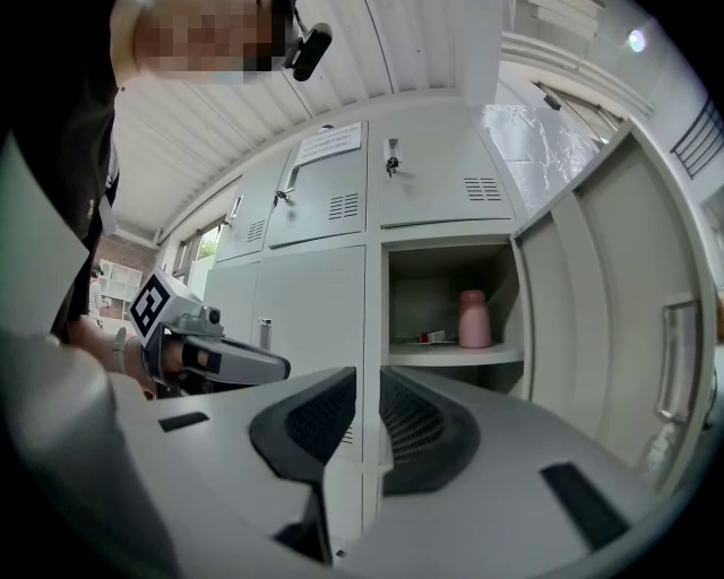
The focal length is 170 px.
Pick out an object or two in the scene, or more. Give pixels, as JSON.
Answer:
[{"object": "door", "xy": [634, 295]}]

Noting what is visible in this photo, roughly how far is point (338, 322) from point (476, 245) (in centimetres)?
29.7

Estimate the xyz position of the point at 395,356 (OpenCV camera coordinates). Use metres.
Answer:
(0.061, 0.140, 0.319)

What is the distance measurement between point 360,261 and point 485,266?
15.17 inches

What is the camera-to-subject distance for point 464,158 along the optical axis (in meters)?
0.294

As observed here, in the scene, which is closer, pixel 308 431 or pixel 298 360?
pixel 308 431

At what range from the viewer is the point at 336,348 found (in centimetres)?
29.4

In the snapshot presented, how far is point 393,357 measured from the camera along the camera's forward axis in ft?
1.050

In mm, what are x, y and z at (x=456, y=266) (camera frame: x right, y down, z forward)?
(261, -56, 450)

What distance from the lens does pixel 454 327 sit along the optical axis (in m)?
0.561

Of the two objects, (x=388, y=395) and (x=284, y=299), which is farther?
(x=284, y=299)

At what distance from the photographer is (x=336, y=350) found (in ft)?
0.961

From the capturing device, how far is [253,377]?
0.137 metres

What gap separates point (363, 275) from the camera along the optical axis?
30.9cm

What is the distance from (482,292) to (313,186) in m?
0.505

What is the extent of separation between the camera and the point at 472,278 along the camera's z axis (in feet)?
1.871

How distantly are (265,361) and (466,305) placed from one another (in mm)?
411

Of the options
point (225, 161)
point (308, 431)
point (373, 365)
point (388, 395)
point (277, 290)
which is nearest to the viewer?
point (308, 431)
